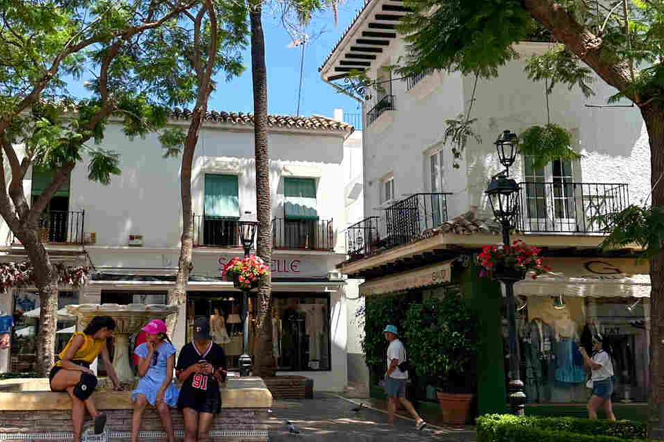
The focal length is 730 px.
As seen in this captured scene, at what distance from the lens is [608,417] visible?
12299mm

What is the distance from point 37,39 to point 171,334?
6019 millimetres

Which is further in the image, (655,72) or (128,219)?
(128,219)

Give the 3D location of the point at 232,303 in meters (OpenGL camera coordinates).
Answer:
(-2.90, -2.40, -20.98)

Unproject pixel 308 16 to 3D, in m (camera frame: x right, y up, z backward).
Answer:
(-0.41, 3.56, -12.64)

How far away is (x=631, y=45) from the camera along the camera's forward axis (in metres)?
9.34

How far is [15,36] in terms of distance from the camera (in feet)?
40.6

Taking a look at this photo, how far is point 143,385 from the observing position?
7041 millimetres

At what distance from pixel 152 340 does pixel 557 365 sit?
9356 millimetres

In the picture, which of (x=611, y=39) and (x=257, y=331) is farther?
(x=257, y=331)

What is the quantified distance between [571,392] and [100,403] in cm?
986

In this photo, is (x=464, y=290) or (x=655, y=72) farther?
(x=464, y=290)

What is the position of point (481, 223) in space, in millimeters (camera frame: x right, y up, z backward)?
(2756, -37, -13673)

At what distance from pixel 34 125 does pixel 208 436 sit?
27.7 ft

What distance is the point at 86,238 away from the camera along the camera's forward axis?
787 inches

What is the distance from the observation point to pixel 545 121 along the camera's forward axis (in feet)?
49.0

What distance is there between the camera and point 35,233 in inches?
498

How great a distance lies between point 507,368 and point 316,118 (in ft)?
37.0

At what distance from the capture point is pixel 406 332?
13.8 meters

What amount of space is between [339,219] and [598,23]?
12.9m

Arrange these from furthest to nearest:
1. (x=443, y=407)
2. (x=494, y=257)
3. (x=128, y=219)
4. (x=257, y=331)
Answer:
(x=128, y=219), (x=257, y=331), (x=443, y=407), (x=494, y=257)

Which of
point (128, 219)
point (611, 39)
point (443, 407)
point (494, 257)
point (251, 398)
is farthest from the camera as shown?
point (128, 219)

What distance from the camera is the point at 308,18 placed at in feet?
41.5
